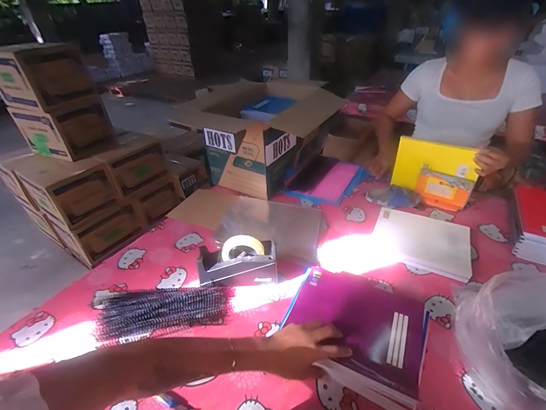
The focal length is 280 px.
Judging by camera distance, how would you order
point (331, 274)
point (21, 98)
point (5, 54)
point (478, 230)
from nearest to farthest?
point (331, 274) → point (478, 230) → point (5, 54) → point (21, 98)

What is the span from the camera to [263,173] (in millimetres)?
994

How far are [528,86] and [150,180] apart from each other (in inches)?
83.83

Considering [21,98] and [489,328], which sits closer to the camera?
[489,328]

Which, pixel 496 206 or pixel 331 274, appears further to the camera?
pixel 496 206

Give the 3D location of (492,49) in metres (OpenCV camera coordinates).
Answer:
(0.718, -0.506, 0.913)

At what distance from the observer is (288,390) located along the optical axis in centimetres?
53.4

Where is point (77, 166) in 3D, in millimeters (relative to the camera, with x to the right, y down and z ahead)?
(-1203, -236, 1720)

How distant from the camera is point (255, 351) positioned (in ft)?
1.495

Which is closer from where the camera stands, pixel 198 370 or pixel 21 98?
pixel 198 370

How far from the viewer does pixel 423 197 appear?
101.6cm

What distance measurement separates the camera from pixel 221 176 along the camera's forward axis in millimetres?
1108

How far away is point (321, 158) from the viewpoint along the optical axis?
1.301 meters

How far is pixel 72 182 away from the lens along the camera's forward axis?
163.5cm

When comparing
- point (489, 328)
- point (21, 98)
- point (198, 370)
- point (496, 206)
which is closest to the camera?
point (198, 370)

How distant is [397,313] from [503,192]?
105.3 cm

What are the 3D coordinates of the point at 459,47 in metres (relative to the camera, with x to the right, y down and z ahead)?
(0.638, -0.538, 0.959)

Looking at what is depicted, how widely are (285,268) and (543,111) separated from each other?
2.170 meters

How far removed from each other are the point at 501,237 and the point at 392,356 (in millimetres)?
607

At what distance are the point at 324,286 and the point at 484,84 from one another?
3.102 ft

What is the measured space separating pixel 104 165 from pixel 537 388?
2.098 meters

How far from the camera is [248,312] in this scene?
674 mm

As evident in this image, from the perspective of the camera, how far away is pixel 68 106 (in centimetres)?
170.8
